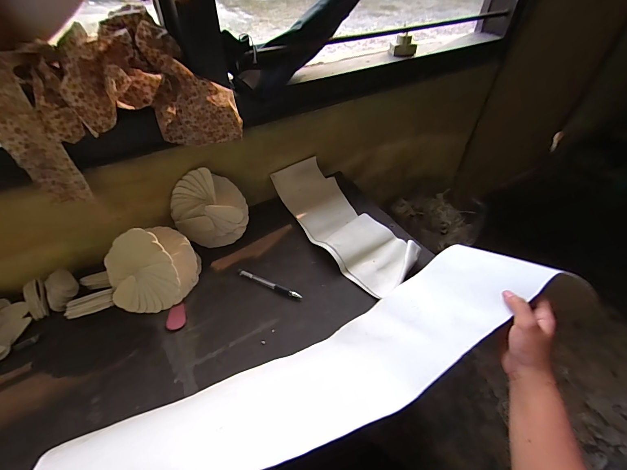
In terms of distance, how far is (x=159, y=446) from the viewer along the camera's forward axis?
0.338m

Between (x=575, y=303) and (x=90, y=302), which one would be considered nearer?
(x=90, y=302)

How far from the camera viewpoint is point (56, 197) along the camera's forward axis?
1.576 ft

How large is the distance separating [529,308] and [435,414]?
0.563 metres

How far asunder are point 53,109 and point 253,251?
36.5 cm

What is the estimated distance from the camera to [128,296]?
501 mm

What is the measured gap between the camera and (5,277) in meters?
0.517

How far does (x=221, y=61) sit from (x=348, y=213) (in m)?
0.381

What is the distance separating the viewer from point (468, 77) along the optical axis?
85.6 cm

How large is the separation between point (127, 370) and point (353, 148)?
65.2cm

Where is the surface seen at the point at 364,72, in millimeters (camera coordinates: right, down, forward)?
(111, -354, 680)

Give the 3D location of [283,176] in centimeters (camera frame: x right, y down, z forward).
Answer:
(-6.8, -13.2, 69.8)

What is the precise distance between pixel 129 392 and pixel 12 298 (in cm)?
28.7

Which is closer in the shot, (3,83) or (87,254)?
(3,83)

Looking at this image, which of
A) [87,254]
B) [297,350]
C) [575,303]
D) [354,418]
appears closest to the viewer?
[354,418]

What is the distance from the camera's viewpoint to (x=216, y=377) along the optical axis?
18.05 inches

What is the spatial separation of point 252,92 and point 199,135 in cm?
12.8

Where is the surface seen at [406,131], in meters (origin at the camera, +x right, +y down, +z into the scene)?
(0.260, -0.289, 0.867)

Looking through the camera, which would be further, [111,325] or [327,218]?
[327,218]

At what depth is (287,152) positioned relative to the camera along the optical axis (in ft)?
2.255

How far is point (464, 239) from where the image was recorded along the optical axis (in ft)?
3.182

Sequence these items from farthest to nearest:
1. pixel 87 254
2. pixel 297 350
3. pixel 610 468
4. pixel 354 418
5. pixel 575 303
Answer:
pixel 575 303, pixel 610 468, pixel 87 254, pixel 297 350, pixel 354 418

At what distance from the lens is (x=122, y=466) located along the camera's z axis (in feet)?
1.047
